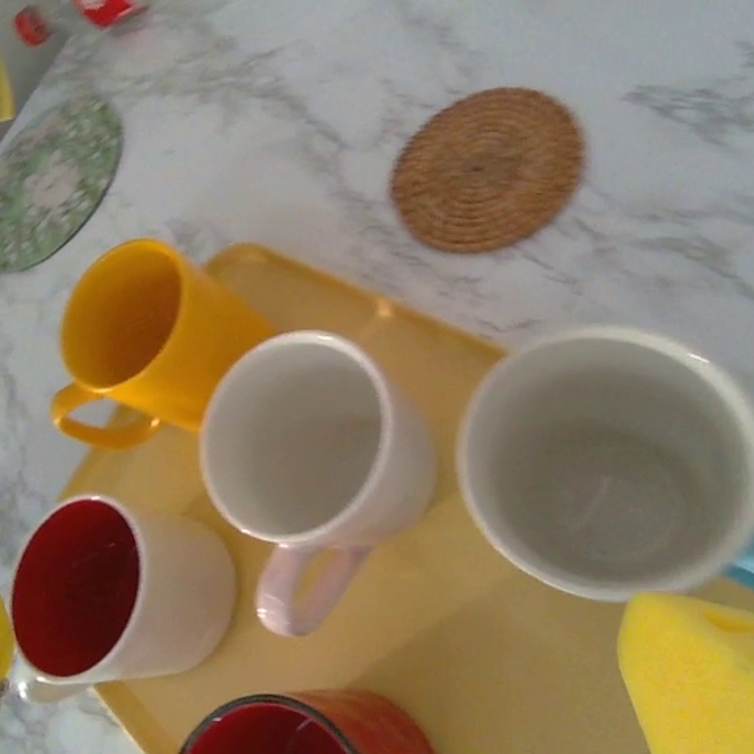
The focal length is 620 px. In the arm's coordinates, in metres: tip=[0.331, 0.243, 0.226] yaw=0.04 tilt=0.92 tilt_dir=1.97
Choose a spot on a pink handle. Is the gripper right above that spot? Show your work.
Pink handle: at (281, 607)
Going straight down, the gripper lands at: (520, 640)
Error right in the picture ≈ -0.072 m
Error up in the picture ≈ 0.011 m
Picture right, in the arm's axes = (cos(yaw), sin(yaw)) = (cos(0.04), sin(0.04)) = (0.999, 0.040)
Picture up, in the arm's axes = (-sin(yaw), cos(yaw)) = (-0.040, 0.999)
Move = error right × picture right + error up × picture up = -0.072 × (0.999, 0.040) + 0.011 × (-0.040, 0.999) = (-0.072, 0.008) m
Target = tip + move = (0.331, 0.243) + (-0.072, 0.008) = (0.259, 0.251) m
Length of the move = √((-0.072)² + 0.008²) = 0.072 m
Lined up (within 0.02 m)? 0.072 ≥ 0.02, so no
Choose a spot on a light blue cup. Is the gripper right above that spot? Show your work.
Light blue cup: at (610, 464)
Going straight down, the gripper lands at: (520, 640)
Error right in the picture ≈ 0.048 m
Error up in the picture ≈ 0.069 m
Picture right, in the arm's axes = (cos(yaw), sin(yaw)) = (cos(0.04), sin(0.04)) = (0.999, 0.040)
Picture up, in the arm's axes = (-sin(yaw), cos(yaw)) = (-0.040, 0.999)
Move = error right × picture right + error up × picture up = 0.048 × (0.999, 0.040) + 0.069 × (-0.040, 0.999) = (0.045, 0.071) m
Target = tip + move = (0.331, 0.243) + (0.045, 0.071) = (0.376, 0.314) m
Length of the move = √(0.045² + 0.071²) = 0.084 m
Lined up (within 0.02 m)? 0.084 ≥ 0.02, so no
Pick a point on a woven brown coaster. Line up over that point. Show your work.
Woven brown coaster: at (486, 168)
Going straight down, the gripper lands at: (520, 640)
Error right in the picture ≈ 0.015 m, after correcting for the viewing angle (in raw pixels, the point is left of the landing spot)
Error up in the picture ≈ 0.246 m
Picture right, in the arm's axes = (cos(yaw), sin(yaw)) = (cos(0.04), sin(0.04)) = (0.999, 0.040)
Picture up, in the arm's axes = (-sin(yaw), cos(yaw)) = (-0.040, 0.999)
Move = error right × picture right + error up × picture up = 0.015 × (0.999, 0.040) + 0.246 × (-0.040, 0.999) = (0.005, 0.246) m
Target = tip + move = (0.331, 0.243) + (0.005, 0.246) = (0.336, 0.489) m
Length of the move = √(0.005² + 0.246²) = 0.246 m
Lined up to begin with (within 0.02 m)? 0.246 ≥ 0.02, so no
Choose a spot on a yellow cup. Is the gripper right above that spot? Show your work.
Yellow cup: at (146, 329)
Going straight down, the gripper lands at: (520, 640)
Error right in the picture ≈ -0.174 m
Error up in the picture ≈ 0.162 m
Picture right, in the arm's axes = (cos(yaw), sin(yaw)) = (cos(0.04), sin(0.04)) = (0.999, 0.040)
Picture up, in the arm's axes = (-sin(yaw), cos(yaw)) = (-0.040, 0.999)
Move = error right × picture right + error up × picture up = -0.174 × (0.999, 0.040) + 0.162 × (-0.040, 0.999) = (-0.180, 0.155) m
Target = tip + move = (0.331, 0.243) + (-0.180, 0.155) = (0.151, 0.398) m
Length of the move = √((-0.180)² + 0.155²) = 0.238 m
Lined up (within 0.02 m)? 0.238 ≥ 0.02, so no
